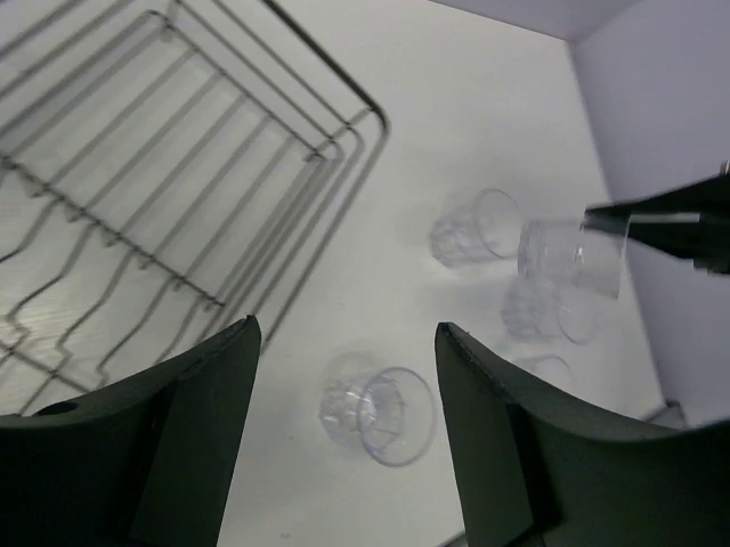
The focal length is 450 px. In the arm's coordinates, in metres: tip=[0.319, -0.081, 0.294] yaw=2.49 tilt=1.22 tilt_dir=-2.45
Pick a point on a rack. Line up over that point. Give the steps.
Rack: pixel (191, 153)
Where the gripper would land: (187, 371)
Offset right in the picture ≈ -0.023 m
Offset up in the picture ≈ 0.200 m
Picture right, in the arm's axes = (cos(yaw), sin(yaw)) = (cos(2.49), sin(2.49)) = (-0.795, 0.606)
Picture up, in the arm's axes = (-sin(yaw), cos(yaw)) = (-0.606, -0.795)
Move = offset right × picture right + offset up × picture up = -0.023 × (-0.795, 0.606) + 0.200 × (-0.606, -0.795) = (-0.103, -0.173) m
Goal = tip + move = (0.319, -0.081) + (-0.103, -0.173) = (0.216, -0.254) m
Distance to move = √((-0.103)² + (-0.173)²) = 0.201 m
Already lined up (within 0.02 m)? 0.201 ≥ 0.02, so no
